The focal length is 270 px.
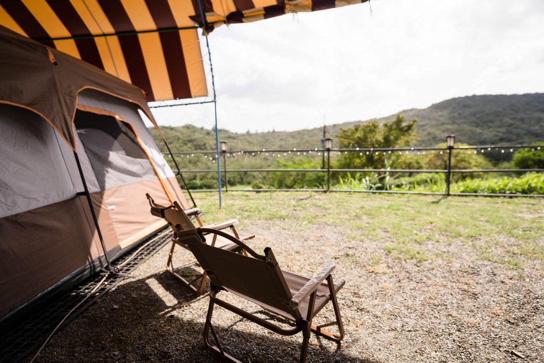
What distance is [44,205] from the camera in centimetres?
222

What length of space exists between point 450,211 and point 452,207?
1.08 feet

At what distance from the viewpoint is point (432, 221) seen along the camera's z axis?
407 centimetres

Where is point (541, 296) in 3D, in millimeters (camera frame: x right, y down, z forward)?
(2114, 902, 2127)

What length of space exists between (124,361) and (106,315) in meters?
0.58

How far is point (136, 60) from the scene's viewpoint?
4.93 meters

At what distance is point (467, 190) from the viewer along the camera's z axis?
640 cm

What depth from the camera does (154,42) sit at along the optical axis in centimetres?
461

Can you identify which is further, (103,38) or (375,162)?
(375,162)

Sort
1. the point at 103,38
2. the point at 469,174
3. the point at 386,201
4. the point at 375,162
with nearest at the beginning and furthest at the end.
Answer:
1. the point at 103,38
2. the point at 386,201
3. the point at 375,162
4. the point at 469,174

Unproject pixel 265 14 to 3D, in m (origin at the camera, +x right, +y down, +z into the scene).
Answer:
(-0.08, -2.07, 3.35)

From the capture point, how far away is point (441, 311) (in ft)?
6.59

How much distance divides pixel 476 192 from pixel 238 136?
2325cm

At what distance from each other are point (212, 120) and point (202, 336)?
12.4 ft

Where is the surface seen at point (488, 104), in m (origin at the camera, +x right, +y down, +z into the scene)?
(26.64, -9.41, 33.31)

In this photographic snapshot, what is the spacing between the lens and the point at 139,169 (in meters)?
3.77

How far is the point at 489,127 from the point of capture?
29578 millimetres

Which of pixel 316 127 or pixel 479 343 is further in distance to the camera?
pixel 316 127

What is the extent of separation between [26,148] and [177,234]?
5.83ft

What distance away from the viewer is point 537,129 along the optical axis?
27.4 meters

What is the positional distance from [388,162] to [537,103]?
36.6m

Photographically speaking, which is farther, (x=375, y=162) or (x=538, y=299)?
(x=375, y=162)

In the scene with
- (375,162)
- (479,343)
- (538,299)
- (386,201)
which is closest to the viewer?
(479,343)
